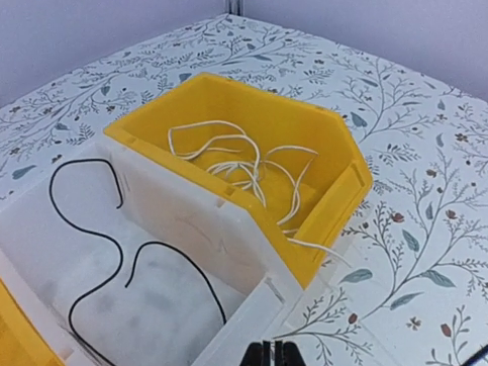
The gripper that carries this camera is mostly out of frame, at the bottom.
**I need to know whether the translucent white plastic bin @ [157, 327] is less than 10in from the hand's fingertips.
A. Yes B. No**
A

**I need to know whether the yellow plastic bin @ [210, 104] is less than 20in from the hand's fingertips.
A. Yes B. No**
A

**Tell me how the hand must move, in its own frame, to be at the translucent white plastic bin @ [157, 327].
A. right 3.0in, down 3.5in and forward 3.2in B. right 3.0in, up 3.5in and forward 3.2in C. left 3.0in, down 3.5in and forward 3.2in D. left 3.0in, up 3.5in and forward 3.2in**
C

